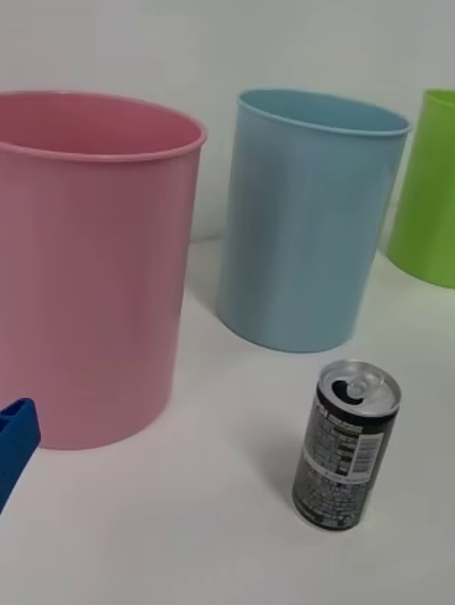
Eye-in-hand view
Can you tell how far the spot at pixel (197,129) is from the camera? 40.2 centimeters.
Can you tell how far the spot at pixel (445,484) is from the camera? 43.6 centimeters.
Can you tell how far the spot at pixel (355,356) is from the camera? 57.3 centimeters.
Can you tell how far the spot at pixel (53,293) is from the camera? 35.8 centimeters.
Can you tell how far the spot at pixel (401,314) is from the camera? 65.7 centimeters.
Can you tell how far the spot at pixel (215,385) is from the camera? 51.3 centimeters.
